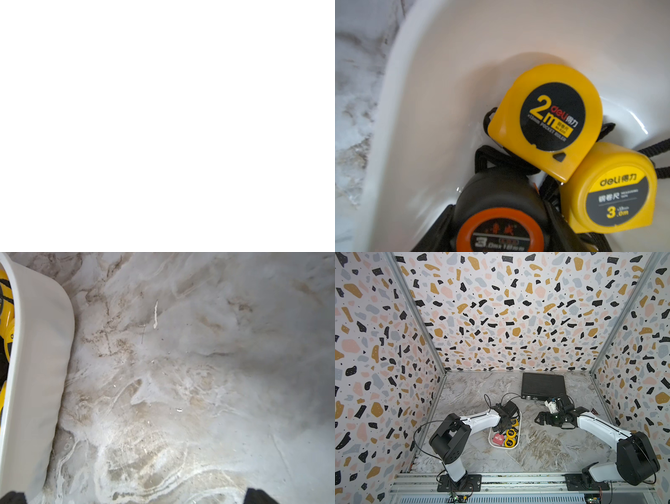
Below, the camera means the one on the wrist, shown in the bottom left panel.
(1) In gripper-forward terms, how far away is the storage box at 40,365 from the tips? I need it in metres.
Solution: about 0.098 metres
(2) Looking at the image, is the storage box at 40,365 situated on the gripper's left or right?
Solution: left
